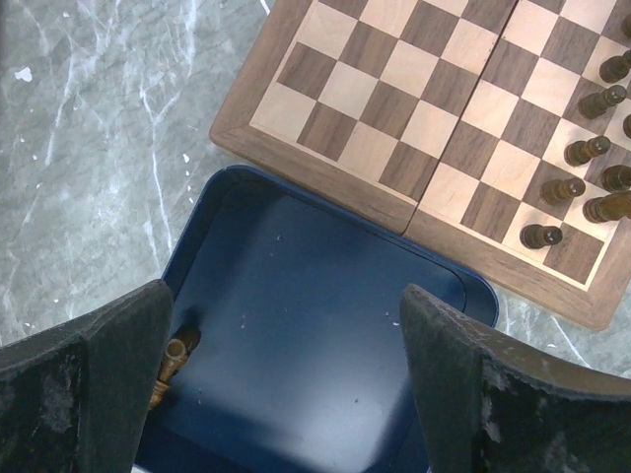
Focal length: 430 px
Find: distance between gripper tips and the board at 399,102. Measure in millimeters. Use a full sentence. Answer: From the fingertips, the distance to the board at 399,102 comes to 180 mm.
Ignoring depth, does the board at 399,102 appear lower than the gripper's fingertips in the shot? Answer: No.
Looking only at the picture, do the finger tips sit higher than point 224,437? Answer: Yes.
